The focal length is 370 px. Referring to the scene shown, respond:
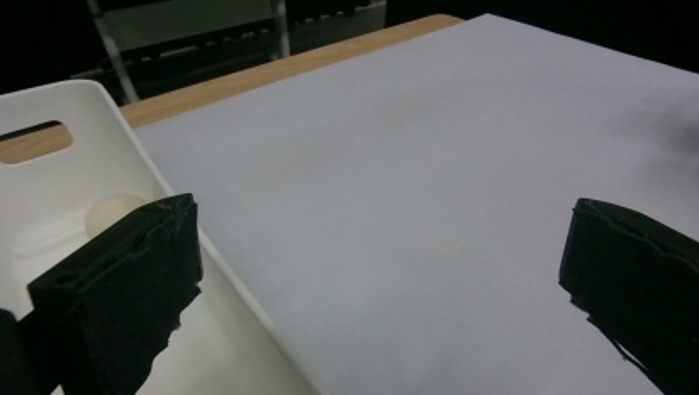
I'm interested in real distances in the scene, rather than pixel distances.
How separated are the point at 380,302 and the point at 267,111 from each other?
9.78 inches

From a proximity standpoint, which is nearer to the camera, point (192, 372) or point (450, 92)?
point (192, 372)

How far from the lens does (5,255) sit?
235mm

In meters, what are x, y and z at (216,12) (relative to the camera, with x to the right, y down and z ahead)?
(-0.580, -0.806, 1.589)

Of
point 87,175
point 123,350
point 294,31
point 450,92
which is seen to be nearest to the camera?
point 123,350

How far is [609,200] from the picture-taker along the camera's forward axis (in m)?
0.297

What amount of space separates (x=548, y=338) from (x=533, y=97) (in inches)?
12.00

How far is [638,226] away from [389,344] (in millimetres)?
160

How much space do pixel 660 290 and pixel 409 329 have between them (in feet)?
0.529

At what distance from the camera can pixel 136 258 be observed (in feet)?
0.213

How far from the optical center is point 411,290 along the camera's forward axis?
0.232 metres

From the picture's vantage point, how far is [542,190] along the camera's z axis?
304 mm

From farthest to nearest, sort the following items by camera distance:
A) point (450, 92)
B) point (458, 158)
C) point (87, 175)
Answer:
point (450, 92) > point (458, 158) > point (87, 175)

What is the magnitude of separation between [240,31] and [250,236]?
183.5cm

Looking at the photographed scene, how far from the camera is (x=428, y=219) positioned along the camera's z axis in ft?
0.911

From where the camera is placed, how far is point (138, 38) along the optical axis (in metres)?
1.452

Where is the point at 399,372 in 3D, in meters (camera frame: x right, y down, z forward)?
(0.026, 0.093, 0.195)

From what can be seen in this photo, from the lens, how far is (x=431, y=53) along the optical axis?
0.511m

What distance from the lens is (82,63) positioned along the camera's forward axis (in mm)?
1477

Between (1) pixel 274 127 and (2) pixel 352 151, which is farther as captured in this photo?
(1) pixel 274 127

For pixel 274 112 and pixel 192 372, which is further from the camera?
pixel 274 112

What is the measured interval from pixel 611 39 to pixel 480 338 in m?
0.726

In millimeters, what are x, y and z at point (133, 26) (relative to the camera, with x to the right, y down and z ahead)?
(-846, -670, 1420)
